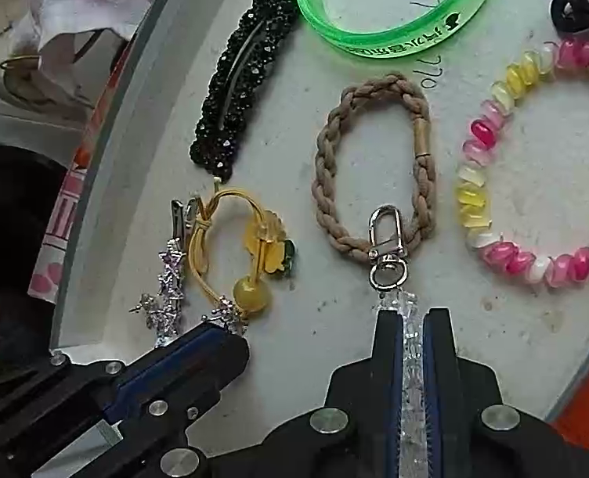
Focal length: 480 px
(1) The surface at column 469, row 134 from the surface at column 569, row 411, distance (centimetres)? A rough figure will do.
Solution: I get 10 centimetres.
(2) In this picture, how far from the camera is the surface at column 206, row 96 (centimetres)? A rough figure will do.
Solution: Around 22 centimetres.
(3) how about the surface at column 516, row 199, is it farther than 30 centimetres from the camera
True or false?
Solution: False
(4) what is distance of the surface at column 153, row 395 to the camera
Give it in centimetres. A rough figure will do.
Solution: I'd say 16 centimetres.
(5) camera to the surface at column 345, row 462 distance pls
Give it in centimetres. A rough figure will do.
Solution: The surface at column 345, row 462 sits about 8 centimetres away.
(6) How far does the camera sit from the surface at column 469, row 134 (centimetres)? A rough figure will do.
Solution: Close to 14 centimetres.
